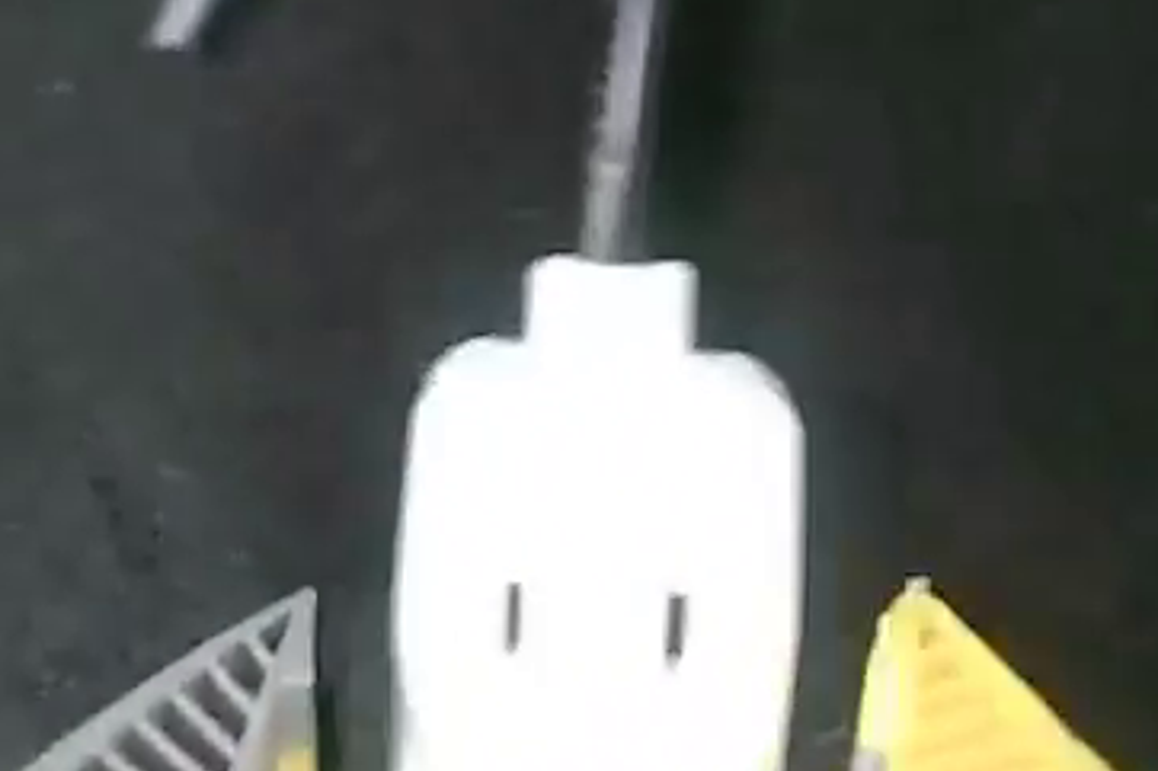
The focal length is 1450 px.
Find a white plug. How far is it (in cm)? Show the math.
Position in the image: (596, 558)
Endpoints: (396, 602), (798, 638)
Span in pixels = √((798 − 396)² + (638 − 602)²) = 404 px
Real span ≈ 2.9 cm
Depth = focal length × real span ÷ span in pixels = 1450 × 2.9 ÷ 404 = 10.4 cm
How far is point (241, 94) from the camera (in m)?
0.125
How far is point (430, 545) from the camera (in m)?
0.106
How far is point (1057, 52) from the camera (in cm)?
11.8
